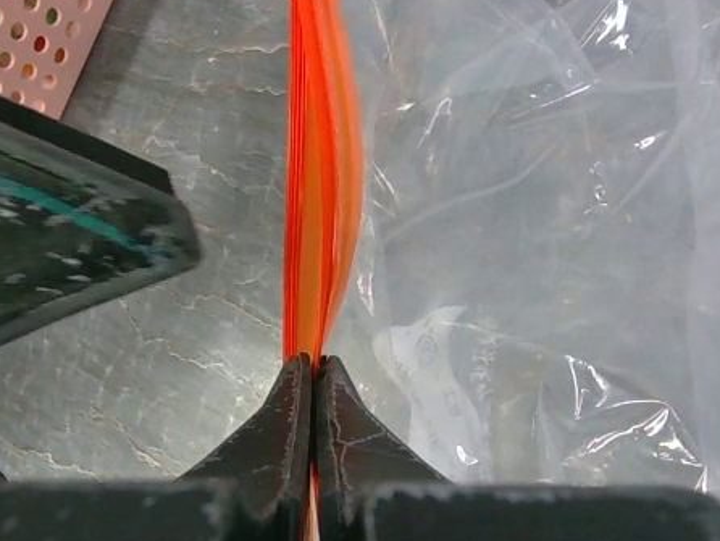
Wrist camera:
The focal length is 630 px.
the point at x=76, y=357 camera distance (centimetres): 33.2
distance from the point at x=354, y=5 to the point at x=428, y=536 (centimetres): 31.2
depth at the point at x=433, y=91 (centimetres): 29.8
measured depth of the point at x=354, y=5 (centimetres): 31.0
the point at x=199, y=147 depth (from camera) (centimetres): 32.3
